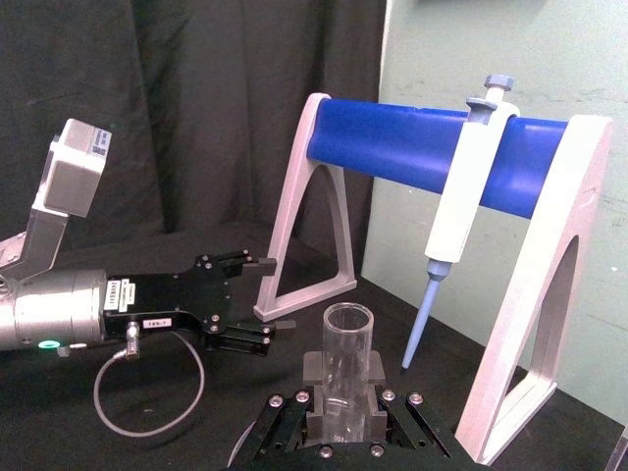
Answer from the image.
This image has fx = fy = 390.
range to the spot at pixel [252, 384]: 0.399 metres
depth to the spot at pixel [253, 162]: 0.822 metres
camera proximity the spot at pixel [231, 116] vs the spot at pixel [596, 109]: the spot at pixel [596, 109]
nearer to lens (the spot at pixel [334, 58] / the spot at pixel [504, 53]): the spot at pixel [504, 53]
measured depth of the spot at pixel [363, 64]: 0.831 metres
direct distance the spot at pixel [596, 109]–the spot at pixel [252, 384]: 0.620 metres
